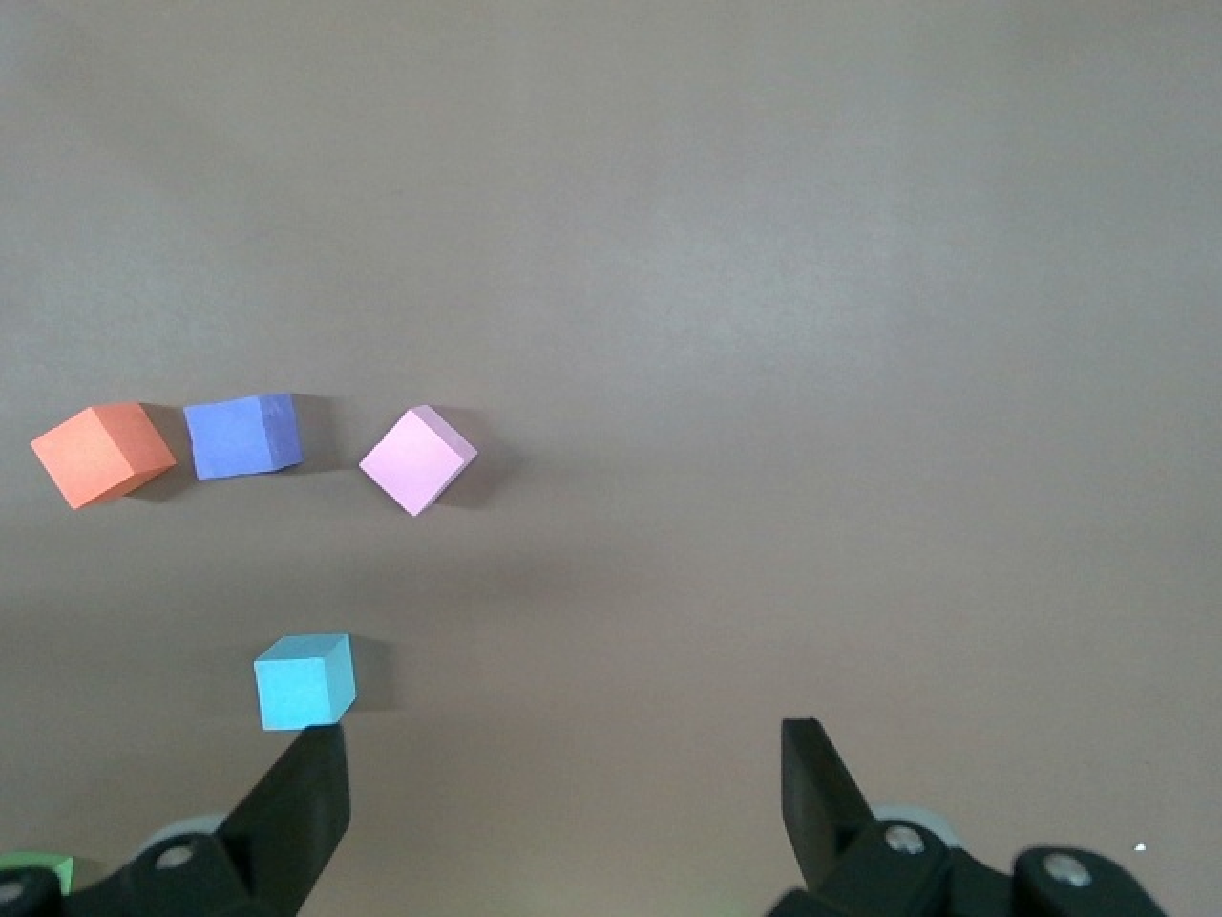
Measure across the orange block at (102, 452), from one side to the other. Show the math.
Real size ≈ 7.0 cm
Opposite edges: (79, 412), (126, 491)
Size in the image = √((126 − 79)² + (491 − 412)²) = 92 px
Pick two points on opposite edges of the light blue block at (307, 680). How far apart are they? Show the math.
Real size ≈ 7.5 cm
Opposite edges: (258, 686), (353, 675)
Size in the image = √((353 − 258)² + (686 − 675)²) = 96 px
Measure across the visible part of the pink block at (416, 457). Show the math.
Real size ≈ 5.9 cm
Opposite edges: (390, 432), (446, 485)
Size in the image = √((446 − 390)² + (485 − 432)²) = 77 px
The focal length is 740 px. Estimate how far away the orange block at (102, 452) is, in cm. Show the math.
Distance = focal length × real size ÷ size in the image = 740 × 7.0 ÷ 92 = 56.3 cm
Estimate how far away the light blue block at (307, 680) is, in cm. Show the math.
Distance = focal length × real size ÷ size in the image = 740 × 7.5 ÷ 96 = 57.8 cm
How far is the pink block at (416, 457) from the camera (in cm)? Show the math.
Distance = focal length × real size ÷ size in the image = 740 × 5.9 ÷ 77 = 56.7 cm
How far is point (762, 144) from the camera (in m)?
0.591
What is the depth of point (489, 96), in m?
0.590
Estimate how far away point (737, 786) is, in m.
0.669
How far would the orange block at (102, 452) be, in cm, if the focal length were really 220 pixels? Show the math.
Distance = focal length × real size ÷ size in the image = 220 × 7.0 ÷ 92 = 16.7 cm
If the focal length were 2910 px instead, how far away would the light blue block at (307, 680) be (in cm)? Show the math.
Distance = focal length × real size ÷ size in the image = 2910 × 7.5 ÷ 96 = 227.3 cm
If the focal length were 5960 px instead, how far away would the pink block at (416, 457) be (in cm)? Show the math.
Distance = focal length × real size ÷ size in the image = 5960 × 5.9 ÷ 77 = 456.7 cm
